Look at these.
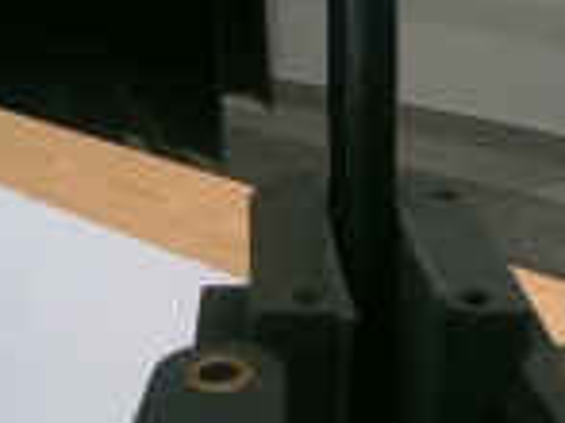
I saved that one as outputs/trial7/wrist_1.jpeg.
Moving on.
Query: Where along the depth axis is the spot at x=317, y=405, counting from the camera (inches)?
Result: about 3.1 inches
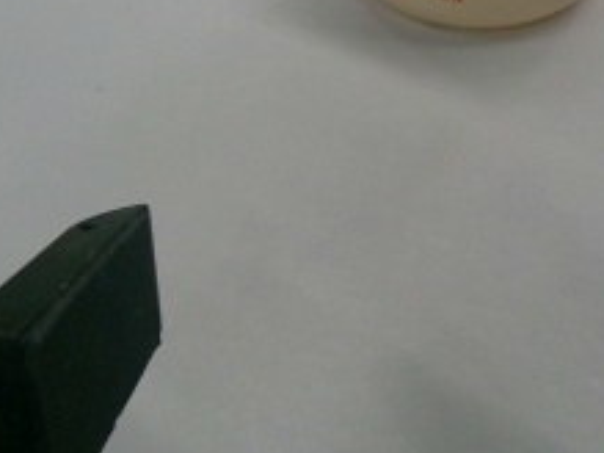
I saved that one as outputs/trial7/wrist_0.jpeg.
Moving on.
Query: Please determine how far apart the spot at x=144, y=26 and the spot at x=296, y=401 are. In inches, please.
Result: about 6.5 inches
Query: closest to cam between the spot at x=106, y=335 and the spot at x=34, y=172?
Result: the spot at x=106, y=335
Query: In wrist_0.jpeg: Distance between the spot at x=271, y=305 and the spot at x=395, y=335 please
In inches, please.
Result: about 1.4 inches
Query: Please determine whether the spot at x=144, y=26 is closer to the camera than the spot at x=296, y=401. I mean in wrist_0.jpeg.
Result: no
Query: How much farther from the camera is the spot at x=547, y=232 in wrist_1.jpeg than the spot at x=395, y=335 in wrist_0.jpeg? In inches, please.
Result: 54.4 inches
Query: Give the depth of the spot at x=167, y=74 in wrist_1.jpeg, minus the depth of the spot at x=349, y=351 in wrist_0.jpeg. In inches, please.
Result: 50.2 inches
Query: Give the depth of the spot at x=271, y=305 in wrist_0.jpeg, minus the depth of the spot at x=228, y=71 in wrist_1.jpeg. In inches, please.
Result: -72.1 inches
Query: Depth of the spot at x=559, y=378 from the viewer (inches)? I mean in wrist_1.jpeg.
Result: about 2.8 inches
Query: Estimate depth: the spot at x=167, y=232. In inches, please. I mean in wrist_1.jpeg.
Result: about 18.6 inches
